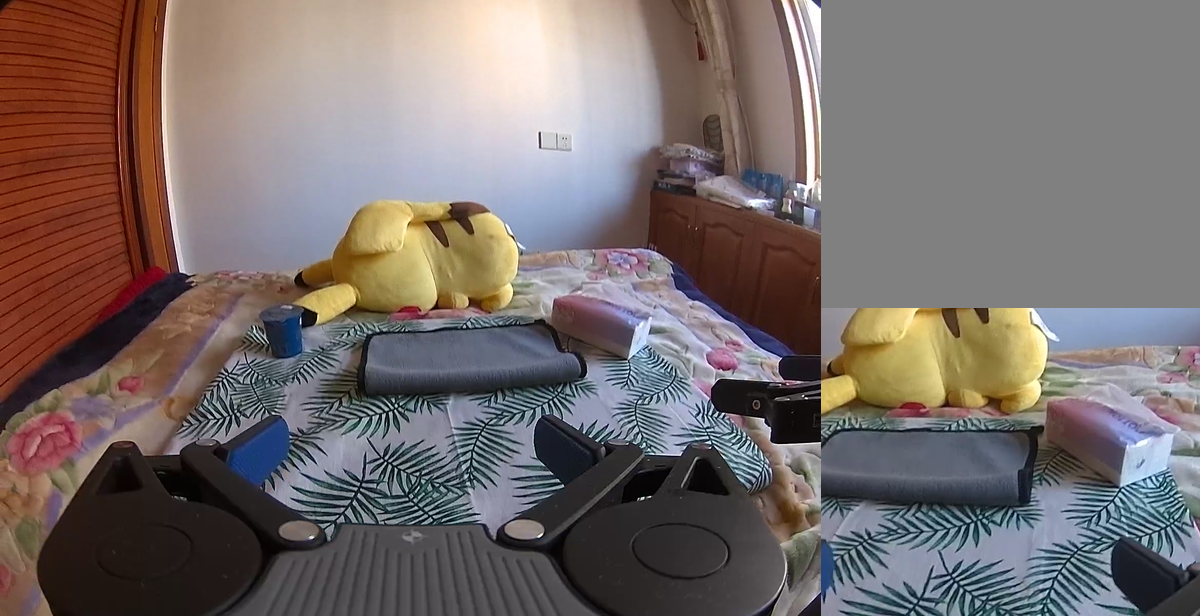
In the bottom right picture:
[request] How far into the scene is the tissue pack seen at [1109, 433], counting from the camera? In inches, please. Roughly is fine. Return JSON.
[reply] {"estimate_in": 18}
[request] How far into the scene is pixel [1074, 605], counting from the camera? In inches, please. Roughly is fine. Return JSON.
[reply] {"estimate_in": 12}
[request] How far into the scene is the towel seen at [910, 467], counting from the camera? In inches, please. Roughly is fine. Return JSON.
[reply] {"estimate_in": 19}
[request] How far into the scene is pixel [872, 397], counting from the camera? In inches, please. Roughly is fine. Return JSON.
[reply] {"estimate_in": 28}
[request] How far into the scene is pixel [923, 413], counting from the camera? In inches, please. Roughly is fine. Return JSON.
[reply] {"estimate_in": 27}
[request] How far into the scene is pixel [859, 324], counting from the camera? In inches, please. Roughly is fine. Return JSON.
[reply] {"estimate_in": 26}
